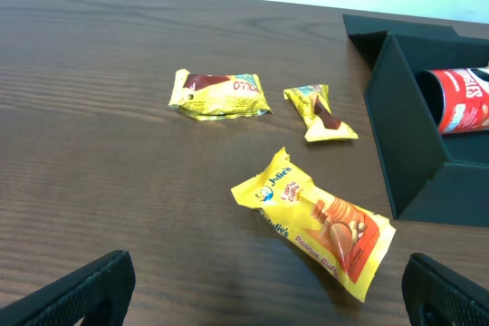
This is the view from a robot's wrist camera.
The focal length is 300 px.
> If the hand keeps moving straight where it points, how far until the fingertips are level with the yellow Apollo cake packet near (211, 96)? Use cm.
approximately 22.7 centimetres
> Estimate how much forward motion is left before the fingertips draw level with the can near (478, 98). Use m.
approximately 0.201 metres
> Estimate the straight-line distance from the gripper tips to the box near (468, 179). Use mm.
approximately 179 millimetres
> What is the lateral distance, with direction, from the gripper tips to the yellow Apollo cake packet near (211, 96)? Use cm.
left: 5.6 centimetres
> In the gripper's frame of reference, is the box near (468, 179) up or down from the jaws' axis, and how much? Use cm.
down: 2.7 centimetres
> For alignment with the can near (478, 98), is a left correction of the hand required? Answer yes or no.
no
